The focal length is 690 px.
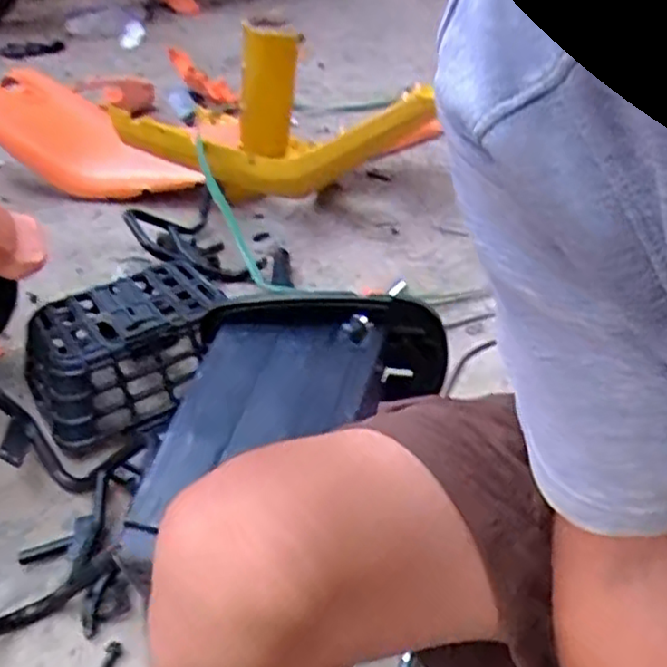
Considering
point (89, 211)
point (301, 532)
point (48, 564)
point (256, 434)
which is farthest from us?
point (89, 211)

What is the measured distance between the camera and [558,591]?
354 mm

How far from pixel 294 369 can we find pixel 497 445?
42.2 cm

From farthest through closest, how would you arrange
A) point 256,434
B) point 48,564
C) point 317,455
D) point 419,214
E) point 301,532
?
point 419,214 > point 48,564 > point 256,434 > point 317,455 > point 301,532

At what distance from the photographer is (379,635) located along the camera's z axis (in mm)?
349

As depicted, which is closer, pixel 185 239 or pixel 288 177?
pixel 185 239

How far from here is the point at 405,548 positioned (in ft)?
1.131

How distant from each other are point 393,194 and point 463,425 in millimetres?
1213

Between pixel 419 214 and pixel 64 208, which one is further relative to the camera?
pixel 64 208

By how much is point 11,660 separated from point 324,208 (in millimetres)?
1050

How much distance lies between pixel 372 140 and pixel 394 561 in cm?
127.8

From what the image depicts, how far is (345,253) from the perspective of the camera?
4.455 ft

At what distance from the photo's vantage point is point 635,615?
0.329 metres

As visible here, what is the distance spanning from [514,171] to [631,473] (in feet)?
0.466

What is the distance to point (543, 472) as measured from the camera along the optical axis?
0.344 meters

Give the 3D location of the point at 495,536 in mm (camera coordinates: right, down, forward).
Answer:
(86, 107, 366)

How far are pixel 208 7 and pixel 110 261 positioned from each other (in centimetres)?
168.4

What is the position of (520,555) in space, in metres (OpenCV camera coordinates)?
(0.101, 0.120, 0.373)

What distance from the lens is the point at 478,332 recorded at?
1.138 metres

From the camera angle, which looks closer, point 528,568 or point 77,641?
point 528,568

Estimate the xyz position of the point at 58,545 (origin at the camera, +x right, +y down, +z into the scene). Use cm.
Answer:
(-32.7, 25.1, 82.1)

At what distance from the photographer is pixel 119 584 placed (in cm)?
76.0

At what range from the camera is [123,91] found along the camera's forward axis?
2001 millimetres
